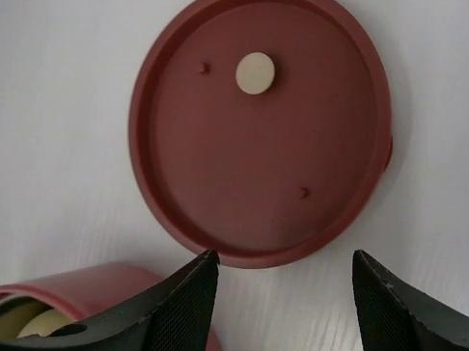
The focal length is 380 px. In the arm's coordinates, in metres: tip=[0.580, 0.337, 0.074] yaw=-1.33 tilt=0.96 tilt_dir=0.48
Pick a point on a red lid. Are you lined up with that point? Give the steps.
Red lid: at (255, 176)
Where the gripper would land if lowered straight down: (308, 249)
Error right in the picture ≈ -0.030 m
Error up in the picture ≈ 0.037 m
Picture right, in the arm's axes = (cos(yaw), sin(yaw)) = (cos(-1.33), sin(-1.33)) = (0.238, -0.971)
Picture up, in the arm's axes = (-sin(yaw), cos(yaw)) = (0.971, 0.238)
Move = error right × picture right + error up × picture up = -0.030 × (0.238, -0.971) + 0.037 × (0.971, 0.238) = (0.029, 0.038) m
Goal = tip + move = (0.580, 0.337) + (0.029, 0.038) = (0.609, 0.375) m
Length of the move = √(0.029² + 0.038²) = 0.048 m
Lined up (within 0.02 m)? 0.048 ≥ 0.02, so no
